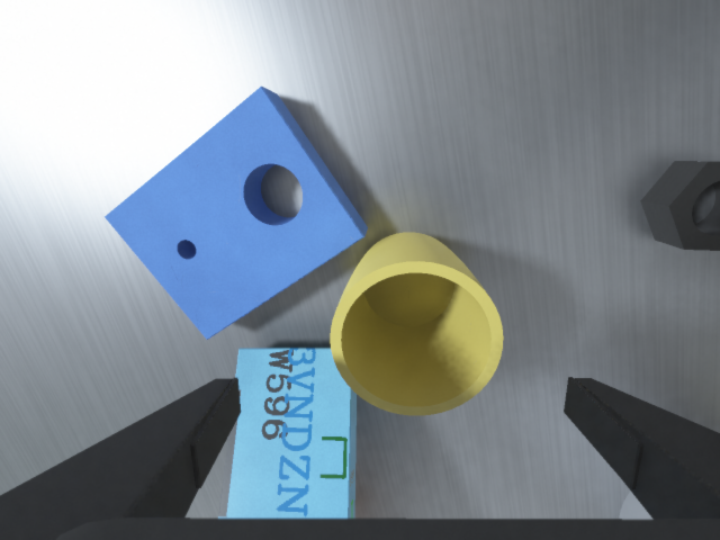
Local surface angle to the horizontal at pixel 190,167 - 0 degrees
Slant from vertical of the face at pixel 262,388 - 53 degrees
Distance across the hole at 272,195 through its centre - 0.9 in
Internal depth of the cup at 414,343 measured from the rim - 2.2 in
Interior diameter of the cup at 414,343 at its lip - 1.8 in
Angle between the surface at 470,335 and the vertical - 2 degrees
